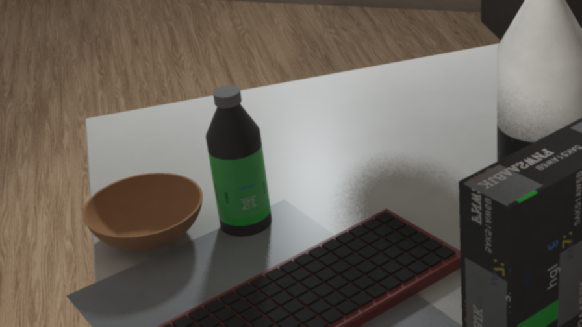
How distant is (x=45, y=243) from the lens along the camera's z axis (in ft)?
7.67

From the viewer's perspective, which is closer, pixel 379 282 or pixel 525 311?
pixel 525 311

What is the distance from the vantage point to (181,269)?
3.666 feet

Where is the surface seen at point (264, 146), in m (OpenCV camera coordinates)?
(-0.036, -0.022, 1.343)

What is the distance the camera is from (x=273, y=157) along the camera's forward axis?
4.313ft

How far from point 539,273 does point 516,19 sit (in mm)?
246

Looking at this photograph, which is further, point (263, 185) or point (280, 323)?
point (263, 185)

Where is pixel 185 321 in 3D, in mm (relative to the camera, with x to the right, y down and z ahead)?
(-105, 157, 1011)

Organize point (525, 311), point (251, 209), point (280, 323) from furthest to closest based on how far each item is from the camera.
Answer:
point (251, 209) → point (280, 323) → point (525, 311)

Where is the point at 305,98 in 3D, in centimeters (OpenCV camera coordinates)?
(2.1, -9.3, 145.6)

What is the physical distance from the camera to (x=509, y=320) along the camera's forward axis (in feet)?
2.80

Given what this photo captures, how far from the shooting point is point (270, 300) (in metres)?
1.03

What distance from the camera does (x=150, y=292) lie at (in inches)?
42.79

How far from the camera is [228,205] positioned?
1144mm

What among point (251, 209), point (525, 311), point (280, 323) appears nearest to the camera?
point (525, 311)

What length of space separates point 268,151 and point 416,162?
196 mm

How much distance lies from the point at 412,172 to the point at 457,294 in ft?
0.82

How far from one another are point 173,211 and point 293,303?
0.25 meters

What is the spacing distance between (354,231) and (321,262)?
0.209ft

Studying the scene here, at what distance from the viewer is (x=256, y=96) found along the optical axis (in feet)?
4.84

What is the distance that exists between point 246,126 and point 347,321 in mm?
250

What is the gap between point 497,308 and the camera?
86.2 cm
